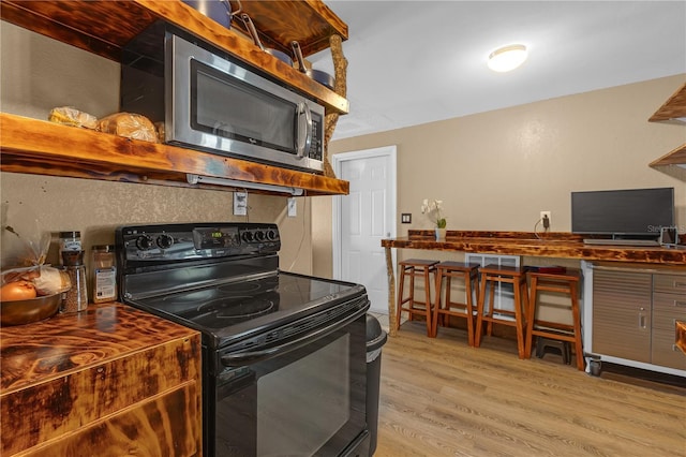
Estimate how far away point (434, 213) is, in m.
3.52
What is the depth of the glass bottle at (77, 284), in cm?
88.6
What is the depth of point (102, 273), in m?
0.99
